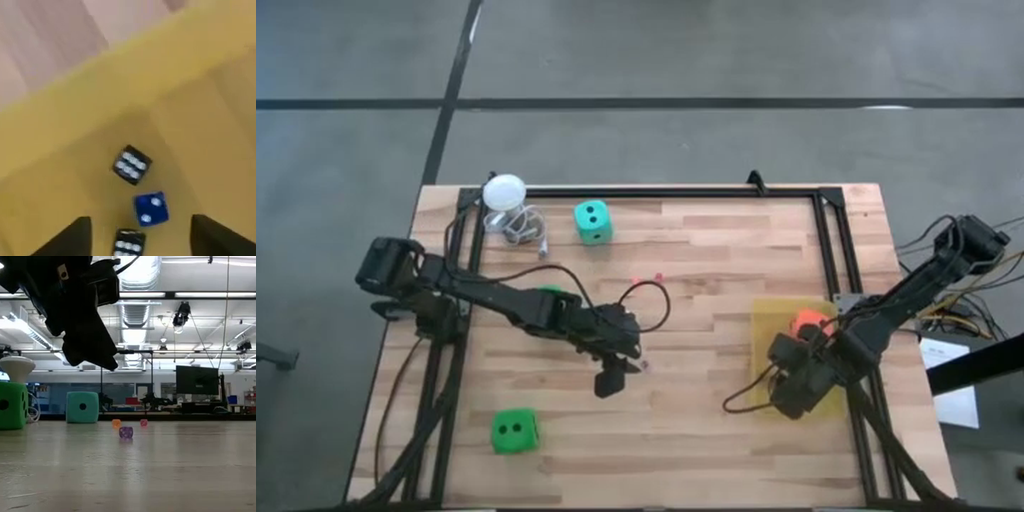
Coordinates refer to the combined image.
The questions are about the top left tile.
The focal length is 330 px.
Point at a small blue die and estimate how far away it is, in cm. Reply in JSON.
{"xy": [150, 209], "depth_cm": 14.8}
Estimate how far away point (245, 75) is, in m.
0.148
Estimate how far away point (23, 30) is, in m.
0.158
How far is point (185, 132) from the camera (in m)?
0.152
